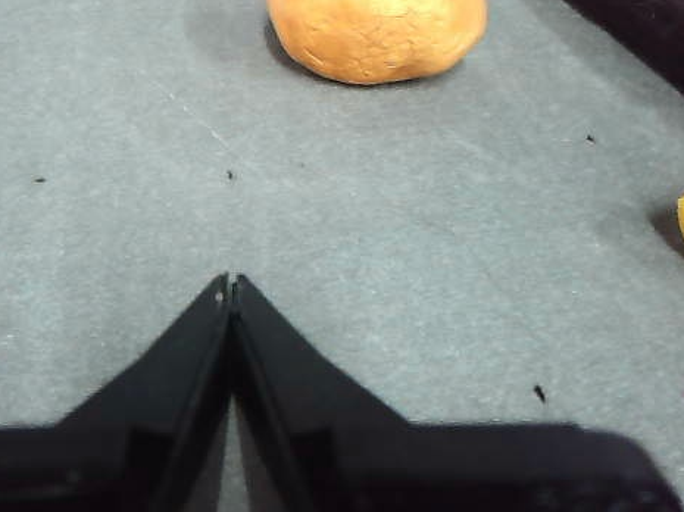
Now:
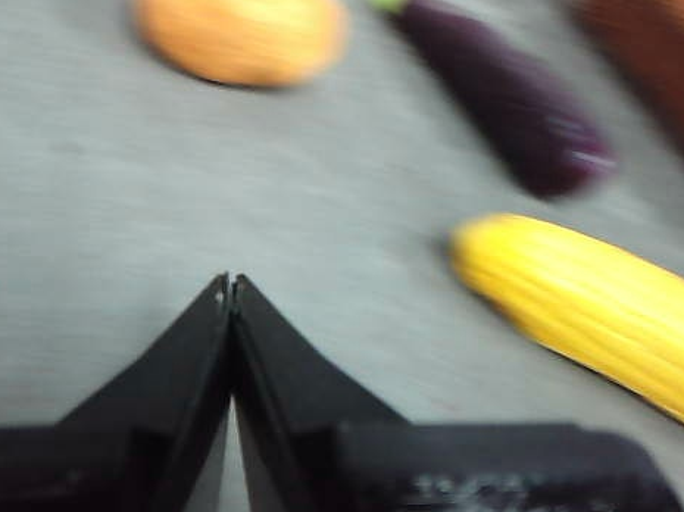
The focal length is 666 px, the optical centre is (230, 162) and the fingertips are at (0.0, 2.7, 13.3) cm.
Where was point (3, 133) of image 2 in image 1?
[168, 171]
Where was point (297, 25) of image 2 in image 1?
[439, 10]
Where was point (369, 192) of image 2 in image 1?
[552, 169]
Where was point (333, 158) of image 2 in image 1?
[504, 140]
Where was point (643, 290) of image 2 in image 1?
out of view
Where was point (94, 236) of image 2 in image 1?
[268, 256]
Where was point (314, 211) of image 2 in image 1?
[492, 199]
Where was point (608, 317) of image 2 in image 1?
out of view
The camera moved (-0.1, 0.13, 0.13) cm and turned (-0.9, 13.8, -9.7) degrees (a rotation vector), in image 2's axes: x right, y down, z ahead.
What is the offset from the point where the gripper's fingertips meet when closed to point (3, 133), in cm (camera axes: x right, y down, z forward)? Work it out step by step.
Match in image 1: (168, 171)
Lens distortion: small
Corrected for the turn = (168, 171) rotated by (0.9, -13.8, 9.7) degrees = (0, 135)
Disparity in x = 0 − 3 = -3 px, too small to triangulate
Depth ≈ 24.3 cm
Right of the camera = (x − centre x) × depth / focal length = (3 − 230) × 24.3 / 666 = -8.3 cm
Down from the camera = (y − centre y) × depth / focal length = (133 − 162) × 24.3 / 666 = -1.1 cm
From the fingertips = (right, down, depth) − fingertips = (-8.3, -1.1, 24.3) − (0.0, 2.7, 13.3) = (-8.3, -3.8, 11.0) cm
Between the fingers? no
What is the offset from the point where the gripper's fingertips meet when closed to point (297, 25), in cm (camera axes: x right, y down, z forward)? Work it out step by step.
Match in image 1: (439, 10)
Lens distortion: small
Corrected for the turn = (439, 10) rotated by (0.9, -13.8, 9.7) degrees = (295, 29)
Disparity in y = 29 − 25 = 4 px, too small to triangulate
Depth ≈ 27.7 cm
Right of the camera = (x − centre x) × depth / focal length = (297 − 230) × 27.7 / 666 = 2.8 cm
Down from the camera = (y − centre y) × depth / focal length = (25 − 162) × 27.7 / 666 = -5.7 cm
From the fingertips = (right, down, depth) − fingertips = (2.8, -5.7, 27.7) − (0.0, 2.7, 13.3) = (2.8, -8.4, 14.4) cm
Between the fingers? no
